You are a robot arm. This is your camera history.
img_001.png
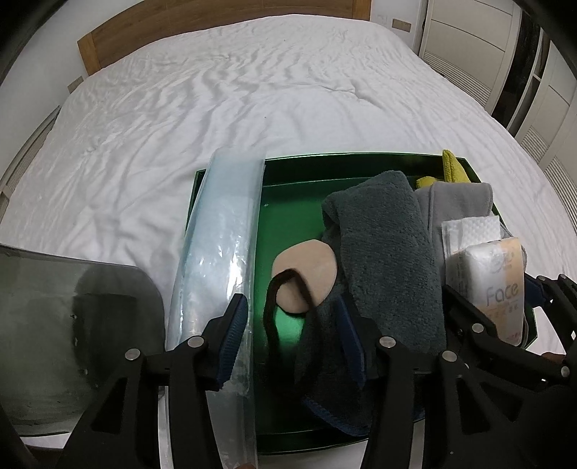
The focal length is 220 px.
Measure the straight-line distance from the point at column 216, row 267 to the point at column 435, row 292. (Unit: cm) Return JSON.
{"answer_cm": 11.5}

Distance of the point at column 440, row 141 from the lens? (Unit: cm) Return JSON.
{"answer_cm": 22.5}

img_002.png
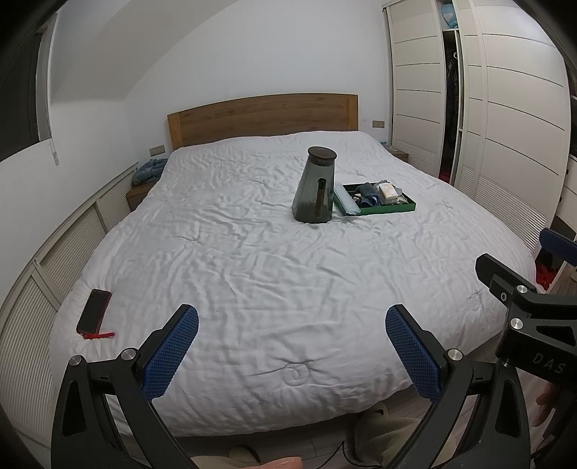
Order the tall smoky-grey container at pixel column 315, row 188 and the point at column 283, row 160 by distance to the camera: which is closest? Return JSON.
{"answer": "tall smoky-grey container at pixel column 315, row 188"}

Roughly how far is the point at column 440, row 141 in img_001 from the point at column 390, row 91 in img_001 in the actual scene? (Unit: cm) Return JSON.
{"answer_cm": 16.0}

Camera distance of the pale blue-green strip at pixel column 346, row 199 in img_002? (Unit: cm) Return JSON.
{"answer_cm": 71.0}

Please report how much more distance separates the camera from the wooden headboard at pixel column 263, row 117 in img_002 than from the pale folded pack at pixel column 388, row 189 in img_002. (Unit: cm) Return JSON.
{"answer_cm": 93.2}

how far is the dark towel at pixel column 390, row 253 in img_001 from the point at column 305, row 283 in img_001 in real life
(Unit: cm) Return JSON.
{"answer_cm": 5.0}

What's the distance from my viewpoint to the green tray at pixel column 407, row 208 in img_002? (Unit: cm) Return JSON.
{"answer_cm": 69.3}

